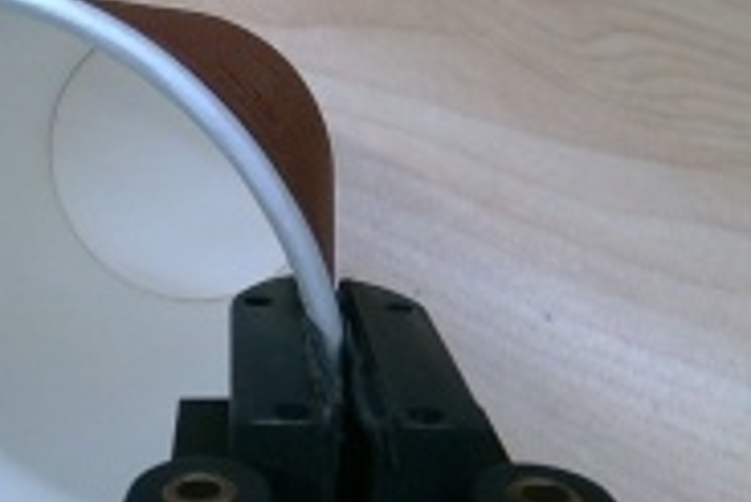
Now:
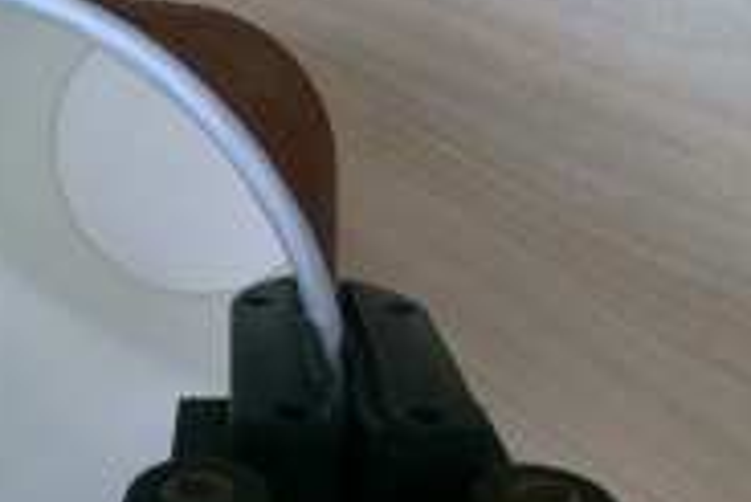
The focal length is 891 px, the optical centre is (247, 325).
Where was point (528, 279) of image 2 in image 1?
[502, 419]
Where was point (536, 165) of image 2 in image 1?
[501, 311]
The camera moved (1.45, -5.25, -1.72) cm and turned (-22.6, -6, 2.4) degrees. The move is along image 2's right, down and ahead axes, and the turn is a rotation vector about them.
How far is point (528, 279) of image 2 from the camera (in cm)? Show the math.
In image 1: (502, 419)
Lens distortion: small
Corrected for the turn = (502, 419) rotated by (22.6, 6, -2.4) degrees = (617, 42)
Shift in y = 42 - 279 = -237 px
Pixels from centre = 42 - 325 = -283 px
Depth = (focal length * move down - pixels from centre * move ahead) / shift = (891 * (-5.25) - (-283) * (-1.72)) / (-237) = (-4677.75 - 486.76) / (-237) = -5164.51 / (-237) = 21.8 cm
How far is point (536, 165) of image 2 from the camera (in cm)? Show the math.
In image 1: (501, 311)
Lens distortion: small
Corrected for the turn = (501, 311) rotated by (22.6, 6, -2.4) degrees = (627, -86)
Shift in y = -86 - 165 = -251 px
Pixels from centre = -86 - 325 = -411 px
Depth = (focal length * move down - pixels from centre * move ahead) / shift = (891 * (-5.25) - (-411) * (-1.72)) / (-251) = (-4677.75 - 706.92) / (-251) = -5384.67 / (-251) = 21.5 cm
